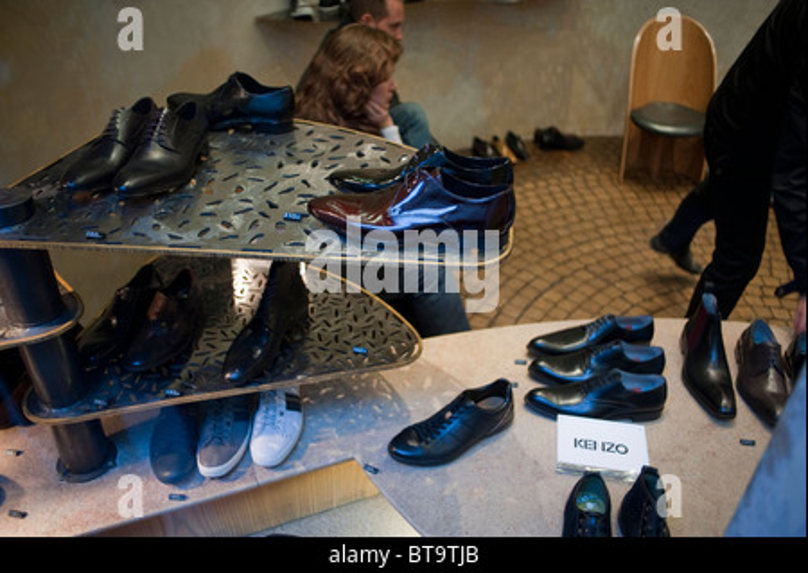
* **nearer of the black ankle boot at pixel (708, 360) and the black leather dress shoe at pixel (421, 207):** the black leather dress shoe
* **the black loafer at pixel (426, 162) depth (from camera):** 4.8 feet
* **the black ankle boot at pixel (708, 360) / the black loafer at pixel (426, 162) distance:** 2.4 feet
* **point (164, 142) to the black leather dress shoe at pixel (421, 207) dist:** 1.4 feet
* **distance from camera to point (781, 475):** 3.8 feet
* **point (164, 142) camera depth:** 4.9 feet
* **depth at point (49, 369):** 5.1 feet
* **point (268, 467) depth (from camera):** 5.6 feet
